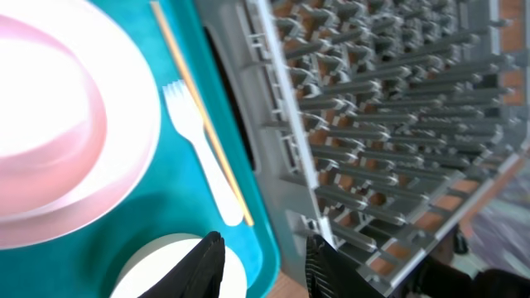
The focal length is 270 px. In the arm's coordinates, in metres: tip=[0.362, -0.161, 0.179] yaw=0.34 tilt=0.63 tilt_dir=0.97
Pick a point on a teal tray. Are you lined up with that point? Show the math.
Teal tray: pixel (158, 203)
Spot straight below the gripper: (164, 167)
Error right in the image: about -0.006 m
Error up in the image: about -0.034 m
Image right, in the arm's axes = (cos(yaw), sin(yaw)) = (cos(0.34), sin(0.34)) = (0.943, 0.333)
Image up, in the arm's axes = (-sin(yaw), cos(yaw)) = (-0.333, 0.943)
Move = error right * image right + error up * image up = -0.006 * (0.943, 0.333) + (-0.034) * (-0.333, 0.943) = (0.006, -0.034) m
New position = tip + move = (0.362, -0.161) + (0.006, -0.034) = (0.368, -0.195) m
Distance to move = sqrt(0.006^2 + (-0.034)^2) = 0.035 m
Lined up (within 0.02 m)? 0.035 >= 0.02, so no
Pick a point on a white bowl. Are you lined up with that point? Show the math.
White bowl: pixel (158, 269)
Spot straight below the gripper: (164, 167)
Error right in the image: about -0.014 m
Error up in the image: about -0.076 m
Image right, in the arm's axes = (cos(yaw), sin(yaw)) = (cos(0.34), sin(0.34)) = (0.943, 0.333)
Image up, in the arm's axes = (-sin(yaw), cos(yaw)) = (-0.333, 0.943)
Move = error right * image right + error up * image up = -0.014 * (0.943, 0.333) + (-0.076) * (-0.333, 0.943) = (0.012, -0.076) m
New position = tip + move = (0.362, -0.161) + (0.012, -0.076) = (0.374, -0.237) m
Distance to move = sqrt(0.012^2 + (-0.076)^2) = 0.077 m
Lined up (within 0.02 m)? 0.077 >= 0.02, so no
